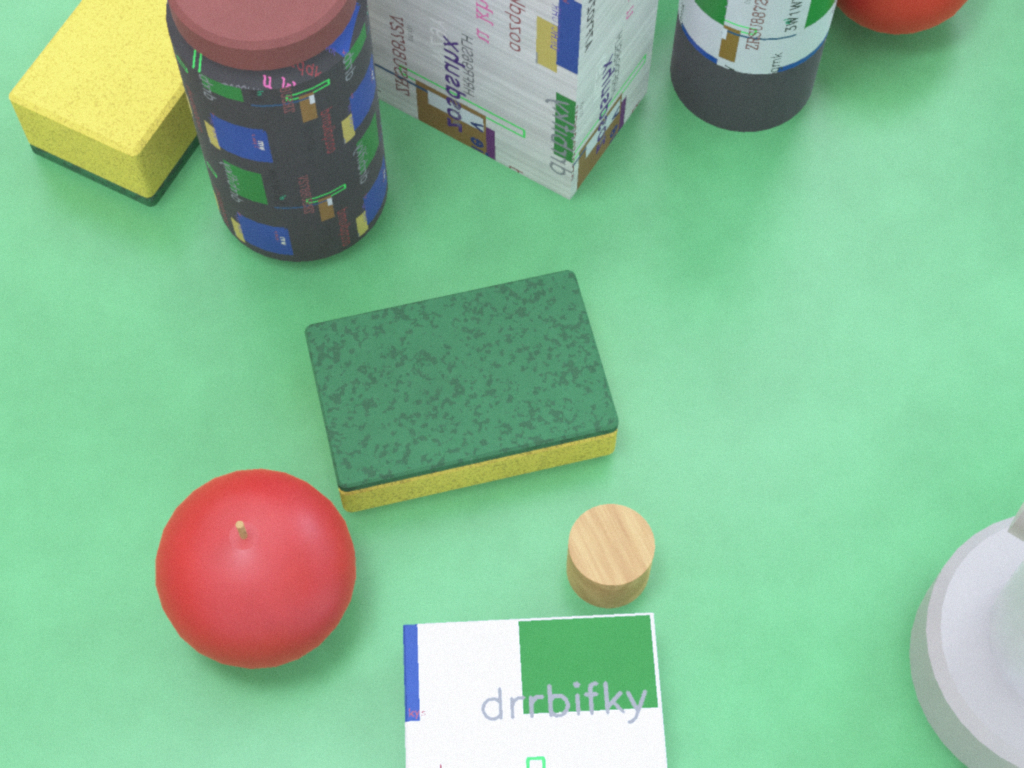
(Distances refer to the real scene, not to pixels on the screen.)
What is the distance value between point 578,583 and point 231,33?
0.728 ft

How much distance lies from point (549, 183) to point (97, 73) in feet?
0.594

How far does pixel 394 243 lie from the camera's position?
2.248ft

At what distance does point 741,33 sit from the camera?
0.652 metres

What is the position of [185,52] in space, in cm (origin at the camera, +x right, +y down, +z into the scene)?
(-10.8, -11.0, 57.7)

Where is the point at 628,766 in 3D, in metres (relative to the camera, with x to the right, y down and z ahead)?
(0.038, 0.125, 0.568)

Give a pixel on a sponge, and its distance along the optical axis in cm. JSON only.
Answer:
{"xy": [461, 390], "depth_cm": 62.8}

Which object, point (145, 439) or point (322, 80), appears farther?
point (145, 439)

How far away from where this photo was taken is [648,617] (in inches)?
23.23

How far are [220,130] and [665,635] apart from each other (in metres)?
0.236

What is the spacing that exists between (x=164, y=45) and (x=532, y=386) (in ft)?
0.661

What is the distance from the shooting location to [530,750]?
0.570 meters

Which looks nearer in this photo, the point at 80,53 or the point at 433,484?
the point at 433,484

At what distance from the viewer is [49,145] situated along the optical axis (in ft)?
2.256

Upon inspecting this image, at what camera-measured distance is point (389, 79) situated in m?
0.696

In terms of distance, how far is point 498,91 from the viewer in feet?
2.155

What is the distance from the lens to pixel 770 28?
2.122ft

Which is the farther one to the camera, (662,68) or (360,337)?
(662,68)
